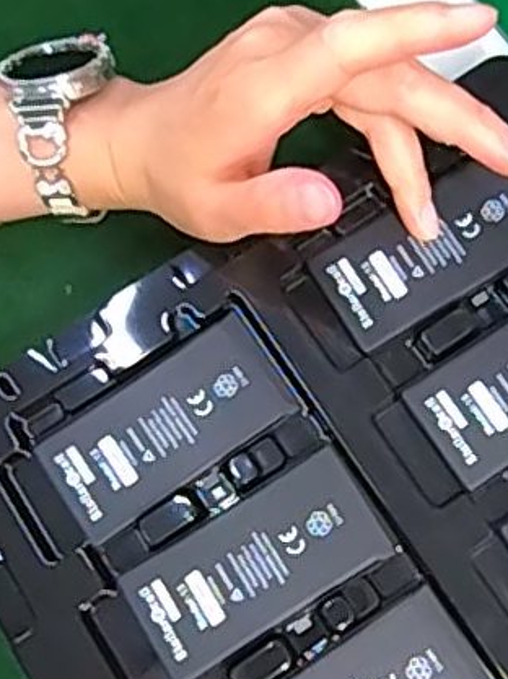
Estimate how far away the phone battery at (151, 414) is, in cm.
34.0
